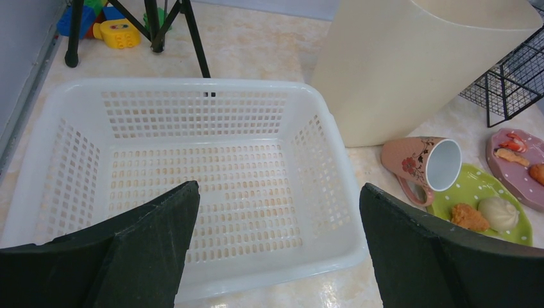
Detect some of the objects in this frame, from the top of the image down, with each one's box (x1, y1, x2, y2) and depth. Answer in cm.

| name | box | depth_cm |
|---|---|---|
| beige cylindrical bin | [311, 0, 542, 146] | 34.7 |
| black tripod | [65, 0, 210, 78] | 48.4 |
| blue toy block | [57, 6, 96, 39] | 47.4 |
| yellow toy block | [92, 19, 140, 49] | 48.7 |
| white plastic basket | [0, 78, 368, 302] | 45.0 |
| pink plate | [486, 128, 544, 212] | 55.4 |
| brown mug | [381, 137, 462, 207] | 44.1 |
| fried chicken piece | [495, 148, 530, 167] | 57.0 |
| green plate | [427, 164, 532, 246] | 51.8 |
| white dumpling | [478, 197, 519, 232] | 45.5 |
| fried chicken piece | [452, 203, 489, 232] | 44.0 |

